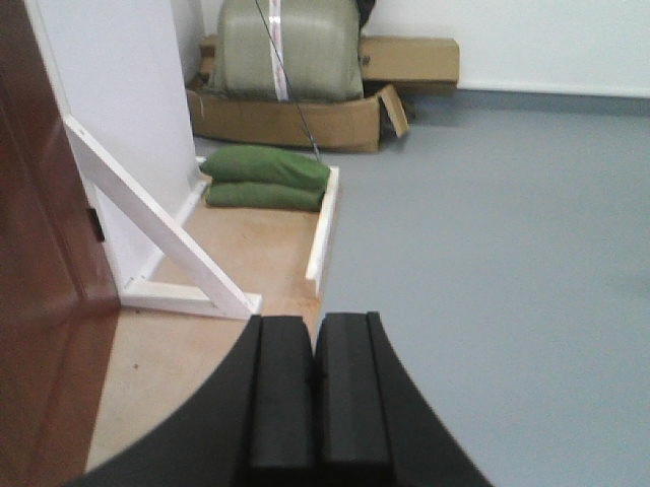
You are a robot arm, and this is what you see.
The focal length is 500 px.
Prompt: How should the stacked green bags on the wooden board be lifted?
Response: Support each one from underneath.

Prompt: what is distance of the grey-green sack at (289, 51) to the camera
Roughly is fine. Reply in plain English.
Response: It's about 2.0m away.

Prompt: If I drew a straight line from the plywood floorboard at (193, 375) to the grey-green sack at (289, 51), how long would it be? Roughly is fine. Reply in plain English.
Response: 1.3m

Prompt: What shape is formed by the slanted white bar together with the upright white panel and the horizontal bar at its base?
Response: Together they form a triangle.

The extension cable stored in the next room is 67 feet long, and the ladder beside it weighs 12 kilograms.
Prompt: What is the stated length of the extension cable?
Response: 67 feet

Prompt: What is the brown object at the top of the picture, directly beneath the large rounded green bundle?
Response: It is an open cardboard box.

